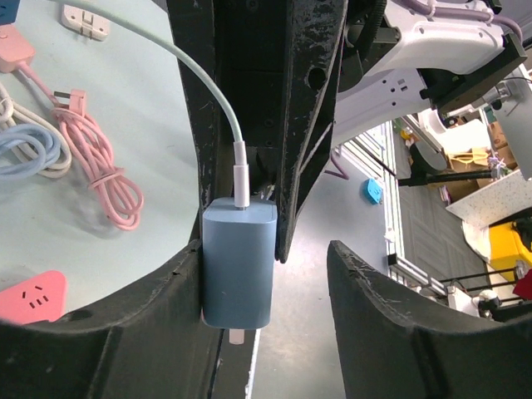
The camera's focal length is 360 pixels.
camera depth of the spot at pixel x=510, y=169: 137.7 inches
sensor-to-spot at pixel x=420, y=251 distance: 112.8 inches
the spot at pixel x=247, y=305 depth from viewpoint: 5.2 inches
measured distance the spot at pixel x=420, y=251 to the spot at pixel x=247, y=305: 119.4 inches
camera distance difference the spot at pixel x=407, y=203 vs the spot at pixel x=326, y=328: 93.6 inches
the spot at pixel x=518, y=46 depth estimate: 14.9 inches
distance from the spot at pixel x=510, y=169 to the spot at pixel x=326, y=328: 145.7 inches
